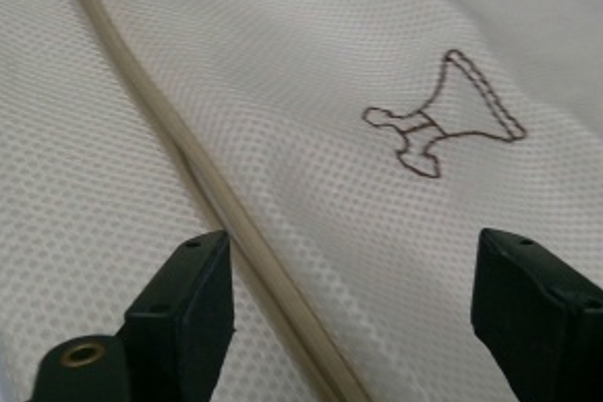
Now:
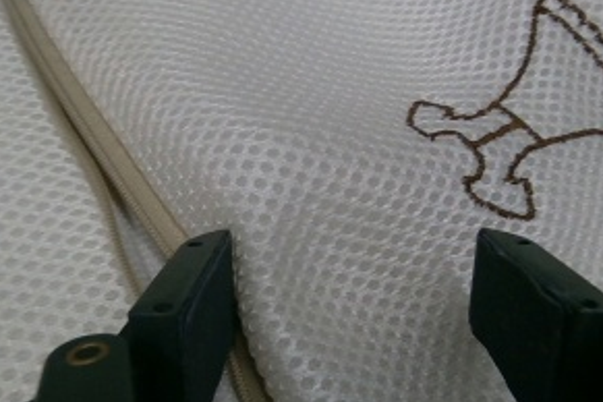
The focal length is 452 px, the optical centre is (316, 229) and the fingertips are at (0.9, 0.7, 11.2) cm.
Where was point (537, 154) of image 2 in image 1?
[442, 142]
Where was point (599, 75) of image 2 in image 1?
[482, 101]
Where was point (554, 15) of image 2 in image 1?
[456, 63]
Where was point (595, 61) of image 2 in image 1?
[480, 93]
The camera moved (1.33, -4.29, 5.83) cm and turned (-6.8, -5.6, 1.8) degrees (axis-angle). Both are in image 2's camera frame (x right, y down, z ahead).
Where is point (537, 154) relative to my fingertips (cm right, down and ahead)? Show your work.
Match in image 1: (442, 142)
Lens distortion: small
With the camera's turn undone = (442, 142) rotated by (6.8, 5.6, -1.8) degrees = (492, 76)
Parallax in y = 76 - 154 = -78 px
Pixels from centre = 76 - 229 = -153 px
Depth = (focal length * move down - pixels from centre * move ahead) / parallax = (452 * (-4.29) - (-153) * 5.83) / (-78) = (-1939.08 - (-891.99)) / (-78) = -1047.09 / (-78) = 13.4 cm
Right of the camera = (x - centre x) * depth / focal length = (537 - 316) * 13.4 / 452 = 6.6 cm
Down from the camera = (y - centre y) * depth / focal length = (154 - 229) * 13.4 / 452 = -2.2 cm
Offset = (right, down, depth) - fingertips = (6.6, -2.2, 13.4) - (0.9, 0.7, 11.2) = (5.7, -2.9, 2.2) cm
Would the fingertips close on that exact spot? no
